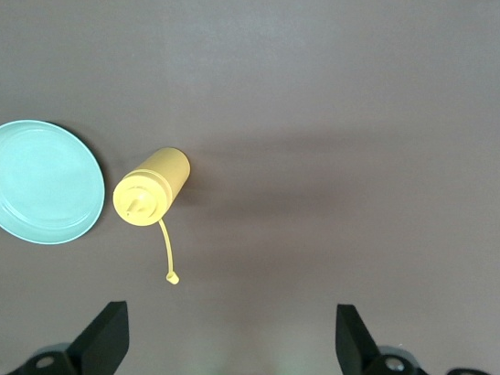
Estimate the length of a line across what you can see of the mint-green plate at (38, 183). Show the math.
Physical size ≈ 19.6 cm
Opposite edges: (37, 121), (37, 242)
Size in pixels = 242 - 121 = 121 px
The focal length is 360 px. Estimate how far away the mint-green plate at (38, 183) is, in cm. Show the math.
Distance = focal length · physical size / size in pixels = 360 · 19.6 / 121 = 58.3 cm
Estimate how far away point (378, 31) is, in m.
0.51
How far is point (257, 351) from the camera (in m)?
0.66
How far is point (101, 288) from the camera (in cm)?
62.0
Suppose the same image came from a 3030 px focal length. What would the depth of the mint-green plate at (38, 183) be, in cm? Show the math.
Distance = focal length · physical size / size in pixels = 3030 · 19.6 / 121 = 490.8 cm
